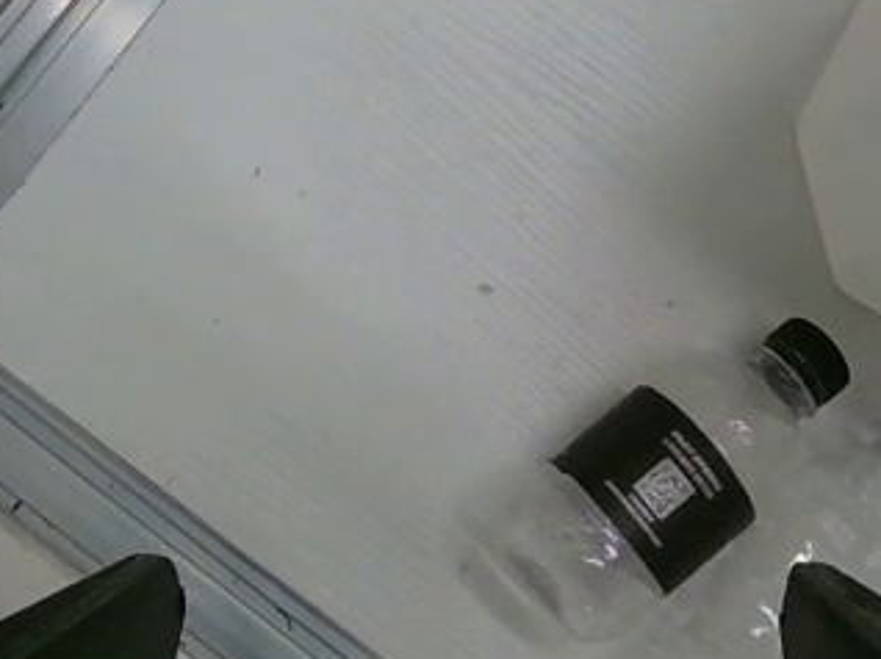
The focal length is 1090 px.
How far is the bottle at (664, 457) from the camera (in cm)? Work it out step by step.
True span ≈ 6.0 cm
Endpoints: (618, 405), (735, 538)
Span in pixels = √((735 − 618)² + (538 − 405)²) = 177 px
Distance from the camera = focal length × true span / span in pixels = 1090 × 6.0 / 177 = 36.9 cm
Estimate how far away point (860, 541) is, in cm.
41.3
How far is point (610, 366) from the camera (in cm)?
41.0
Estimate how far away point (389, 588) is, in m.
0.41
